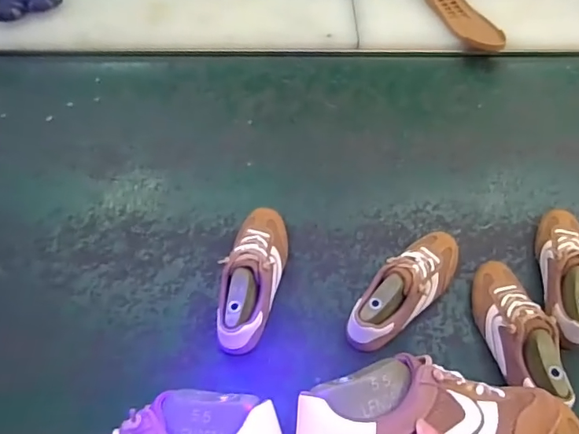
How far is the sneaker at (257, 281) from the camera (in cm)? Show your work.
Edge pixels: (271, 209), (224, 351)
Physical size across the view ~ 22.3 cm
Size in pixels = sqrt((271 - 224)**2 + (351 - 209)**2) = 150 px
Focal length ~ 470 px
Depth = focal length * physical size / size in pixels = 470 * 22.3 / 150 = 69.9 cm
